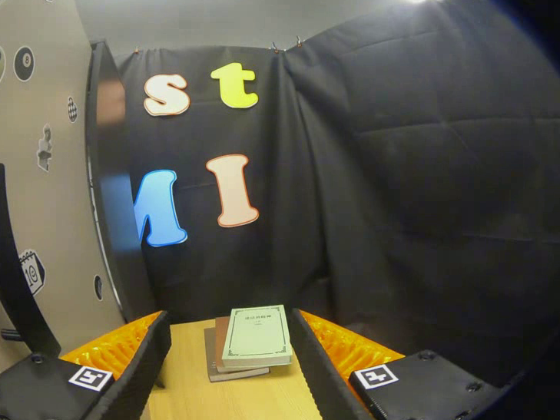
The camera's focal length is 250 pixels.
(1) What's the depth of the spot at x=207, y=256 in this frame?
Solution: The camera is separated from the spot at x=207, y=256 by 82.7 cm.
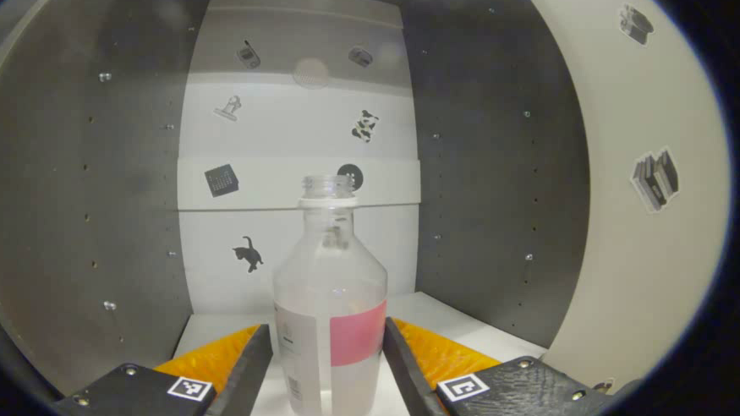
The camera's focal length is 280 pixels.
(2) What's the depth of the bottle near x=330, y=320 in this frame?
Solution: The camera is separated from the bottle near x=330, y=320 by 11.7 cm.
